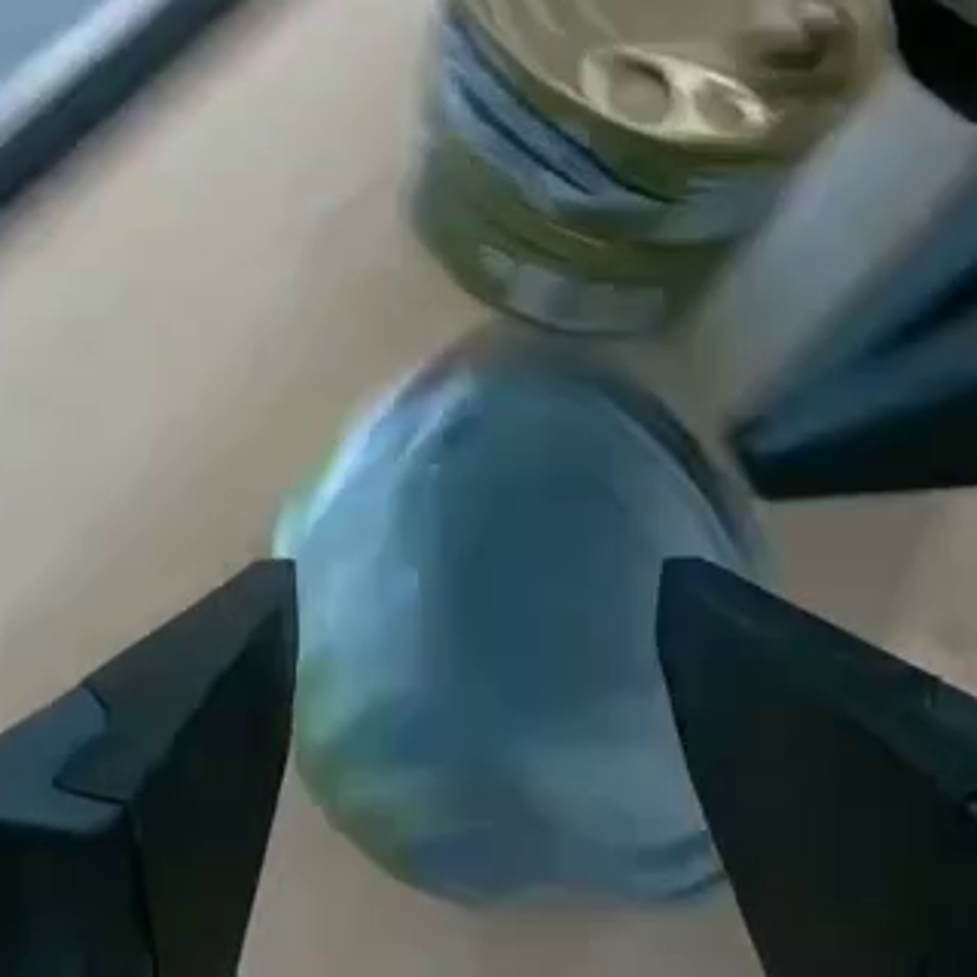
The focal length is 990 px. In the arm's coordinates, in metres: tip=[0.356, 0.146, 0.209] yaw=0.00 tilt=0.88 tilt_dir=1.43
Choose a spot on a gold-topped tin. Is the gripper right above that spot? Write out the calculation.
Gold-topped tin: at (657, 90)
Going straight down, the gripper lands at: (321, 857)
Offset right in the image ≈ 0.040 m
Offset up in the image ≈ 0.108 m
Image right, in the arm's axes = (cos(yaw), sin(yaw)) = (cos(0.00), sin(0.00)) = (1.000, 0.000)
Image up, in the arm's axes = (-sin(yaw), cos(yaw)) = (0.000, 1.000)
Move = offset right * image right + offset up * image up = 0.040 * (1.000, 0.000) + 0.108 * (0.000, 1.000) = (0.040, 0.108) m
Goal = tip + move = (0.356, 0.146) + (0.040, 0.108) = (0.396, 0.254) m
Length of the move = sqrt(0.040^2 + 0.108^2) = 0.115 m
Lined up (within 0.02 m)? 0.115 >= 0.02, so no
